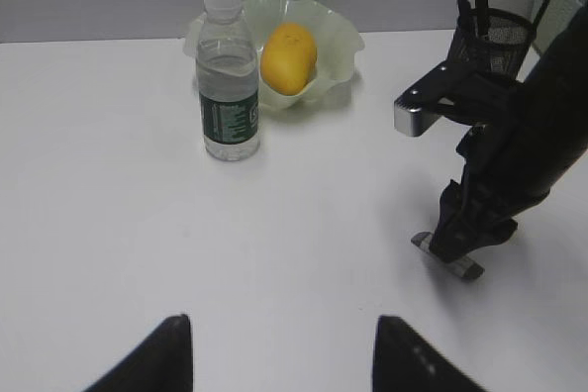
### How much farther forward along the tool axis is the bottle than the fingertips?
35.5cm

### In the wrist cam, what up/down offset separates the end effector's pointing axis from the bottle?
3.4cm up

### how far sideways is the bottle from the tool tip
4.3cm left

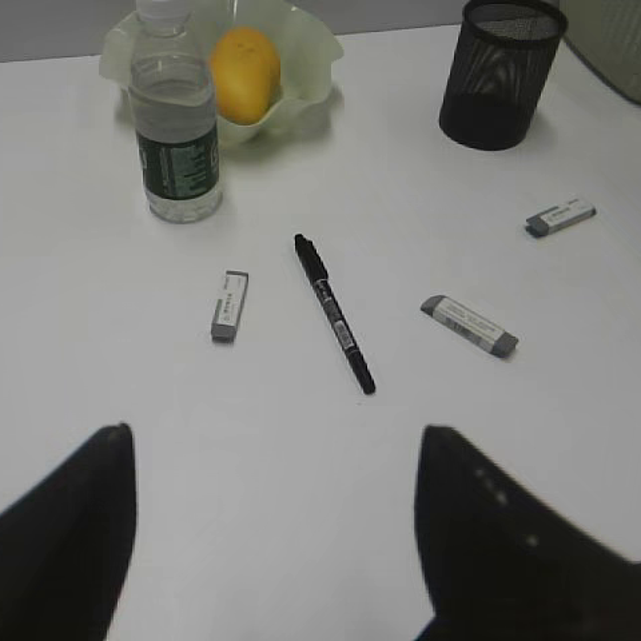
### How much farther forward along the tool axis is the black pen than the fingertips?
34.1cm

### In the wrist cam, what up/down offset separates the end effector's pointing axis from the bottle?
4.4cm up

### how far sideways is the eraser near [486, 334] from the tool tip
14.3cm right

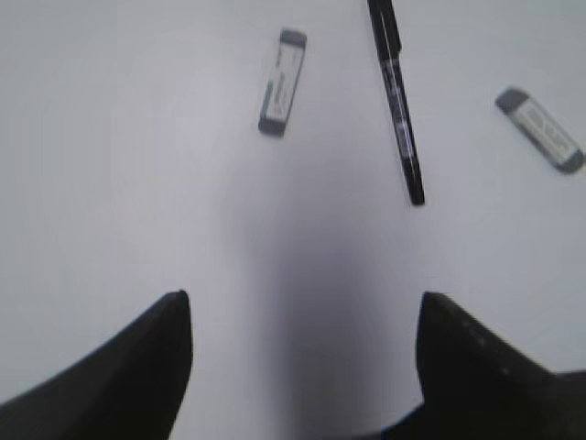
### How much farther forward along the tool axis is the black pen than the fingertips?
18.1cm

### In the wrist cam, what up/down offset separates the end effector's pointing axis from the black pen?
7.8cm up

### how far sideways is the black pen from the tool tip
4.8cm right

